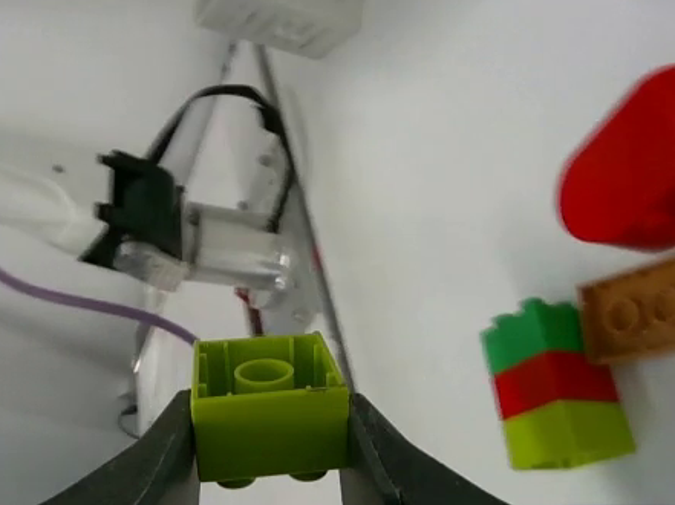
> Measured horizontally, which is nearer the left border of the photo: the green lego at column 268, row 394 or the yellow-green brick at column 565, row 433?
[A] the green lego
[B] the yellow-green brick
A
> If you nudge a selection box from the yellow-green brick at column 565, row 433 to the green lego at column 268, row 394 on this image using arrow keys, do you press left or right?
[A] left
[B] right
A
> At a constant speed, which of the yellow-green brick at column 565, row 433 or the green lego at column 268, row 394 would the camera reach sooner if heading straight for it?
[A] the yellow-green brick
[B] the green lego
B
